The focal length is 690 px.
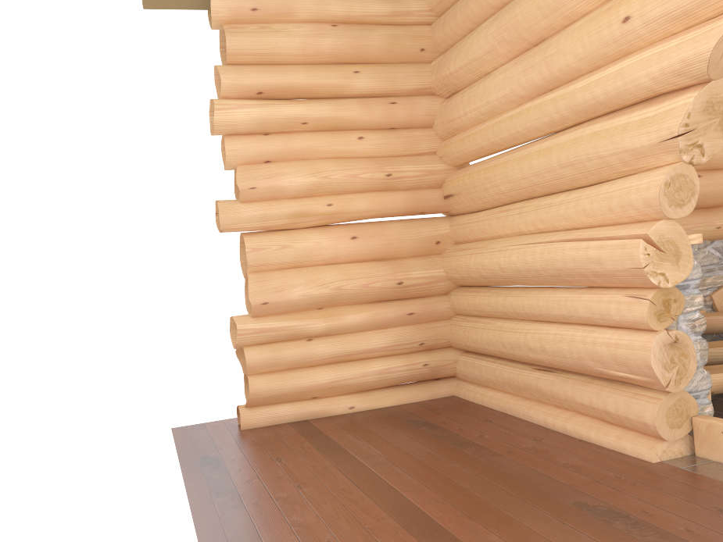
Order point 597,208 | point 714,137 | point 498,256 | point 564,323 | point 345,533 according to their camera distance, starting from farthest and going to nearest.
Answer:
point 498,256 → point 564,323 → point 597,208 → point 714,137 → point 345,533

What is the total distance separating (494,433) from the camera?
5.84 metres

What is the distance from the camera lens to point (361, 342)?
23.9ft

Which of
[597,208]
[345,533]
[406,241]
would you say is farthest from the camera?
[406,241]

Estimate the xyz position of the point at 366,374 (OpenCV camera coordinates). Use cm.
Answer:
(5, 108, 724)

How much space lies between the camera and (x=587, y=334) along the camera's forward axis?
5.30 m

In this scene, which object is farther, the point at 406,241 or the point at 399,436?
the point at 406,241

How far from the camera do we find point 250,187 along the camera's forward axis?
688cm

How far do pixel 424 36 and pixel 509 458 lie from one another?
457 centimetres

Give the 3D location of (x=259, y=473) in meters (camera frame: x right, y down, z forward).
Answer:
(-0.78, 1.57, 5.33)

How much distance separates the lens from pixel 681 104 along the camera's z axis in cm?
433

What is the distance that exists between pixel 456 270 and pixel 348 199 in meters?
1.35

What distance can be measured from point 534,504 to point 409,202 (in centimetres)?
402

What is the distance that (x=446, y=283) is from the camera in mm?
7493

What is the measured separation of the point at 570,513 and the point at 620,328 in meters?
1.60

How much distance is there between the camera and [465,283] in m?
7.20

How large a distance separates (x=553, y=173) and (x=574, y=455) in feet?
7.26

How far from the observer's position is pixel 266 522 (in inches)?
168

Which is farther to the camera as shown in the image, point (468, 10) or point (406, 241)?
point (406, 241)

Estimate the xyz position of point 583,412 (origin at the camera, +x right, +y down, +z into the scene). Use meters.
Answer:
(1.76, 1.13, 5.50)

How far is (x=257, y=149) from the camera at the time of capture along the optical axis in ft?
22.8

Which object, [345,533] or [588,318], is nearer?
[345,533]

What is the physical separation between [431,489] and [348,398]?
272 centimetres
